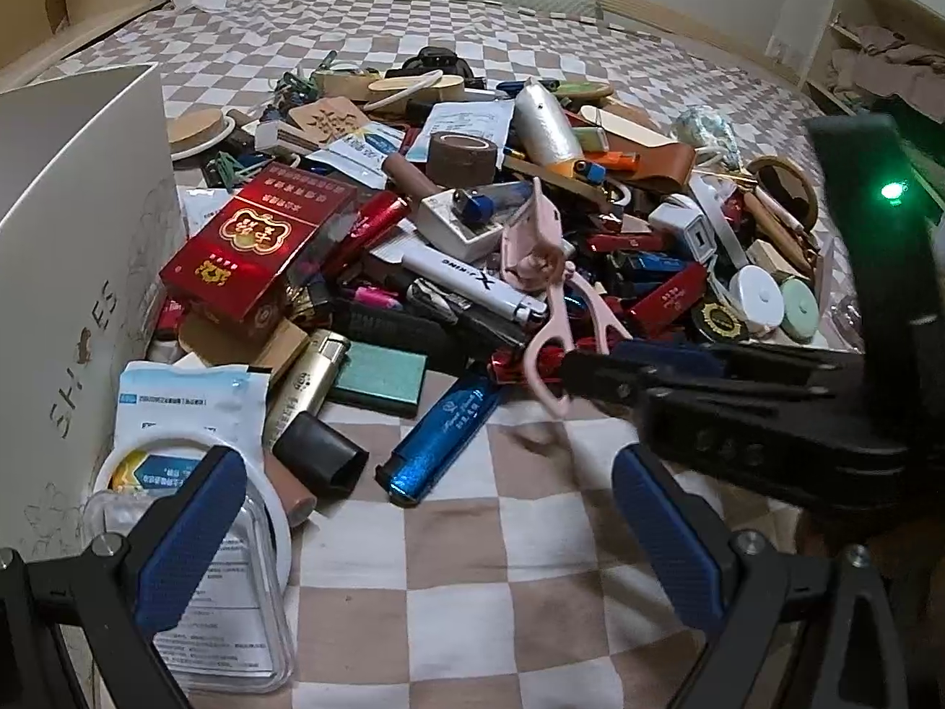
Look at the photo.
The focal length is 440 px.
the depth at the shiny blue metallic lighter tube @ (x=440, y=435) (centimetres)? Leave out the unit.
18.5
Would you mind estimating how wide the shiny blue metallic lighter tube @ (x=440, y=435) is (centimetres)? Leave out the unit.
2.3
need distance the white box @ (x=55, y=233) to the shiny blue metallic lighter tube @ (x=440, y=435)
(in centimetres) Leave out the unit.
16.8
What distance is the checkered bedspread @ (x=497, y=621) from the camera at (centimetres)? Leave out the unit.
13.6
What's the distance from my viewpoint to the white box (centimetres)? Leave out the unit.
10.3
